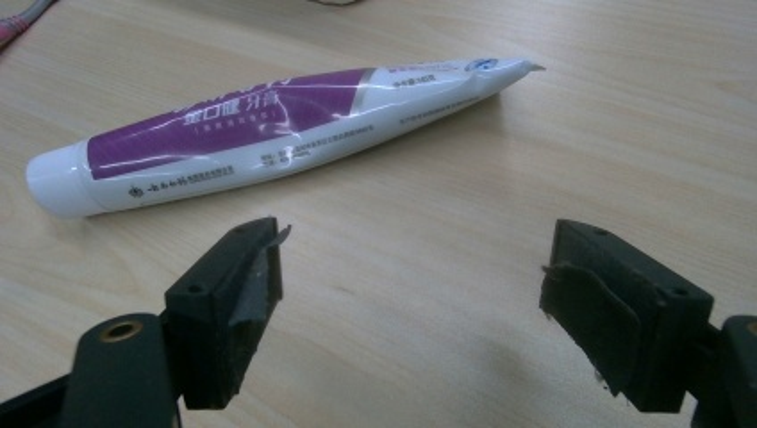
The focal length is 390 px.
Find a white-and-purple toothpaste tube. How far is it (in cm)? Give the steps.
Pixel: (277, 129)
Opposite edges: (35, 194), (527, 60)
Size in pixels = √((527 - 35)² + (194 - 60)²) = 510 px
Real size ≈ 19.1 cm
Depth = focal length · real size / size in pixels = 390 · 19.1 / 510 = 14.6 cm
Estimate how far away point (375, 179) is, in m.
0.163
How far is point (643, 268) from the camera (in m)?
0.070
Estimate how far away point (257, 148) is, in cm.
15.0
